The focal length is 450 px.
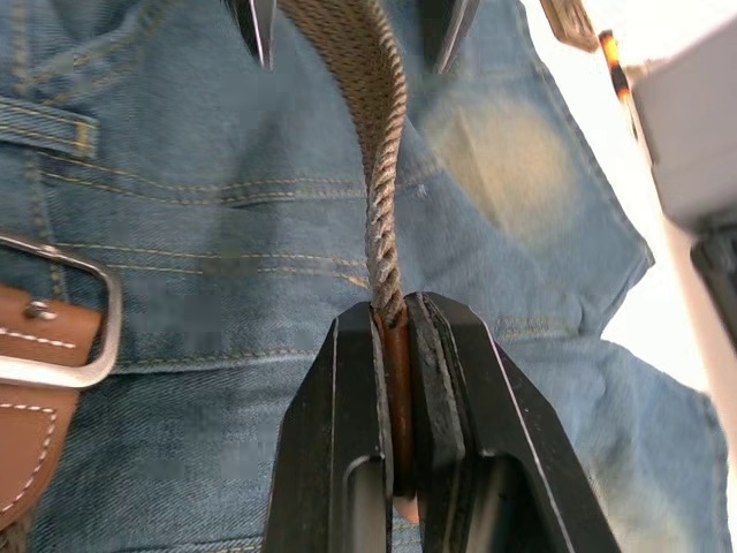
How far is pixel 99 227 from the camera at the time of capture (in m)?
0.155

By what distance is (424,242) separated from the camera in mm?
247

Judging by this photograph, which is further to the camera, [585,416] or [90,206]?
[585,416]

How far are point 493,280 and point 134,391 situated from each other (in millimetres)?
195

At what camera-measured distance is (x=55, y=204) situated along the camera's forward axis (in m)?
0.149

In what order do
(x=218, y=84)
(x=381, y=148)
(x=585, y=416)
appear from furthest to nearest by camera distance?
1. (x=585, y=416)
2. (x=218, y=84)
3. (x=381, y=148)

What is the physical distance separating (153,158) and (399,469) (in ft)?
0.525

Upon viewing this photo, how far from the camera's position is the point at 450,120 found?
31.6 centimetres

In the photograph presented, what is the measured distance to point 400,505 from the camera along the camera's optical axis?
0.227 feet

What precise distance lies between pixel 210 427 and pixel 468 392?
120 mm

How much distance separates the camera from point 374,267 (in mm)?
91

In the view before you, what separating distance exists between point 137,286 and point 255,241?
0.049 m

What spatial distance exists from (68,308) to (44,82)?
8.5 cm

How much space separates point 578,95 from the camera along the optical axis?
0.466 m

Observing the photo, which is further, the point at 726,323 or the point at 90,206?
the point at 726,323

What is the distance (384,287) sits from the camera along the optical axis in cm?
8.8

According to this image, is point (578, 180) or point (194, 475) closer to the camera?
point (194, 475)

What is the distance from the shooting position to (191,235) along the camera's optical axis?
0.174 metres

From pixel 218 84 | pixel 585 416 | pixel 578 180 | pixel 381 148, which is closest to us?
pixel 381 148

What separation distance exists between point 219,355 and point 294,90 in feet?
0.463

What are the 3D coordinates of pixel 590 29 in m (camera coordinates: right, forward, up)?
(0.254, 0.509, 0.275)

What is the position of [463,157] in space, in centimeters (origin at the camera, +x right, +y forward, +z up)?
(6.6, 31.2, 7.8)

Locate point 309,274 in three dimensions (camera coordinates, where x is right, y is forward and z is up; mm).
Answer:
(-25, 196, -2)
